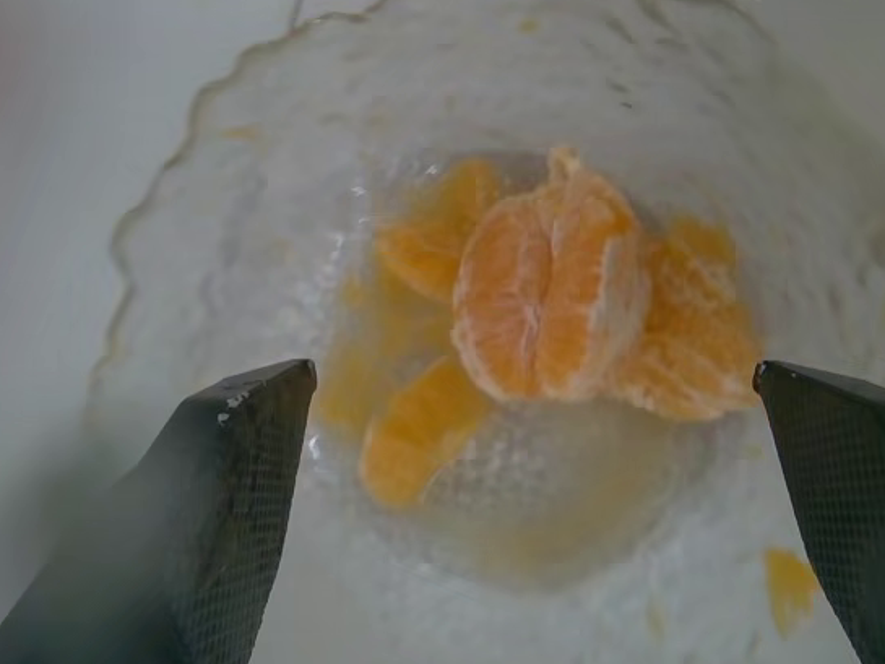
Find the distance between the orange segments and the camera.
a: 89 mm
b: 147 mm
b
I need the width of the orange segments.
a: 47 mm
b: 70 mm
a
